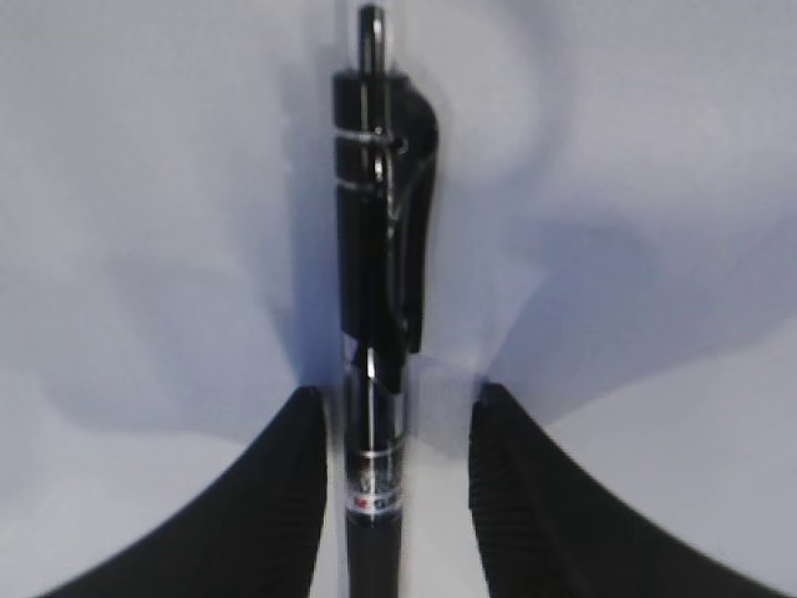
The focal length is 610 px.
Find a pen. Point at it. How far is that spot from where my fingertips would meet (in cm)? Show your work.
Where the fingertips would meet: at (395, 403), depth ≈ 12.1 cm
Pen: at (386, 142), depth ≈ 9.3 cm
Ahead = object depth - fingertip depth = 9.3 - 12.1 = -2.8 cm
Right of the fingertips ≈ -0.1 cm
Down from the fingertips ≈ -4.6 cm
Distance = sqrt(ahead^2 + right^2 + down^2) = sqrt((-2.8)^2 + (-0.1)^2 + (-4.6)^2) = 5.4 cm
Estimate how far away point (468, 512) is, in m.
0.135
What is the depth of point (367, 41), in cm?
9.1
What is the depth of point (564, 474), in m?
0.085
